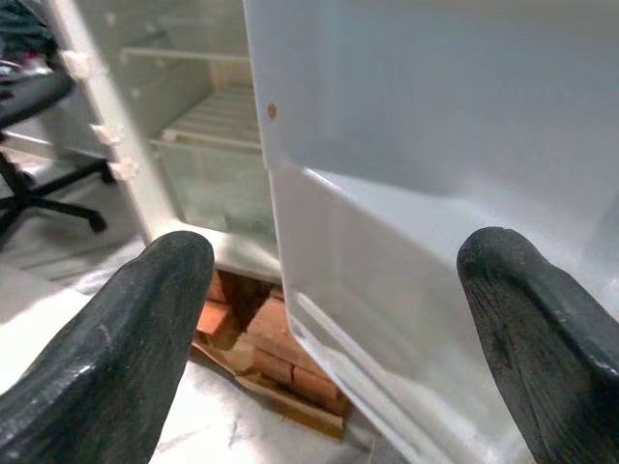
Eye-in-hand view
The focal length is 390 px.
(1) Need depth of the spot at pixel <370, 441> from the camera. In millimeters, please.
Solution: 772 mm.
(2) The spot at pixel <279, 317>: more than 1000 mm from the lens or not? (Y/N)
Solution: N.
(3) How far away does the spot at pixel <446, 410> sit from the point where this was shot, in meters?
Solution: 0.456 m.
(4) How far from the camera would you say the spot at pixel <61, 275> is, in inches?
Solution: 44.6 in.
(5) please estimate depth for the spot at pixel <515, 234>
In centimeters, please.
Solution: 8.8 cm.
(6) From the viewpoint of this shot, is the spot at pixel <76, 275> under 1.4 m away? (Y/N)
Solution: Y.
